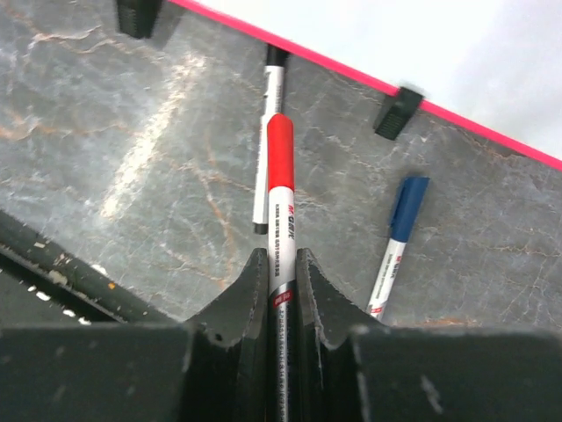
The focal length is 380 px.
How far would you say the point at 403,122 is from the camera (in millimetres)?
202

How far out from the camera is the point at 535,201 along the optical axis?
0.764ft

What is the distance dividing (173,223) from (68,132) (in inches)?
3.36

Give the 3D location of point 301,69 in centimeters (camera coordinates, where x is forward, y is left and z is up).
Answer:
(22.3, -1.2, 8.3)

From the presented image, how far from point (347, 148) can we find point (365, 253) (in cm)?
6.9

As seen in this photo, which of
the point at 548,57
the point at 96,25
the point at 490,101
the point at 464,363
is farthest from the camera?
the point at 96,25

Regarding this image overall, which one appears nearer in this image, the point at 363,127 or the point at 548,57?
the point at 548,57

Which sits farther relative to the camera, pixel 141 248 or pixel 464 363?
pixel 141 248

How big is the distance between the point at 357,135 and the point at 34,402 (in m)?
0.219

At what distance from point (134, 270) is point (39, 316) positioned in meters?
0.078

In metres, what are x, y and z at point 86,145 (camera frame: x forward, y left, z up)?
(0.239, 0.122, 0.041)

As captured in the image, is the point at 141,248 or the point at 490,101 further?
the point at 141,248

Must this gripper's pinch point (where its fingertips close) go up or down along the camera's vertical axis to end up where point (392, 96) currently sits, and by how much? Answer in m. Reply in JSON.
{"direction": "up", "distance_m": 0.079}

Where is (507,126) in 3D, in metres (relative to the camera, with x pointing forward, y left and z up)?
(0.194, -0.118, 0.044)

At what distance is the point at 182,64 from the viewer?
0.741ft

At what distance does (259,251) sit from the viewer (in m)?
0.139

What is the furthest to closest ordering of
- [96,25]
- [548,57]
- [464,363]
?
[96,25]
[548,57]
[464,363]

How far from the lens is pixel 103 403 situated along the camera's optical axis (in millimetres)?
31

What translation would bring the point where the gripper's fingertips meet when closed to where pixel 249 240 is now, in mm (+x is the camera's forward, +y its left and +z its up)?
(98, 22, -1)

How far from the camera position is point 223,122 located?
9.14 inches

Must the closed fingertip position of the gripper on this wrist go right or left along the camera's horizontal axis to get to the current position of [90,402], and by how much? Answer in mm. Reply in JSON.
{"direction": "left", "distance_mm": 18}

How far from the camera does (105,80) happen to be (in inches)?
9.06

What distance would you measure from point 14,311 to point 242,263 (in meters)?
0.164

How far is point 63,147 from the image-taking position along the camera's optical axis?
9.46 inches

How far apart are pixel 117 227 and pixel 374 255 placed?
16.9cm

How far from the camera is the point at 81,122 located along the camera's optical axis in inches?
9.30

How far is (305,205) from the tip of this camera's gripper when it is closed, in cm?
9.5
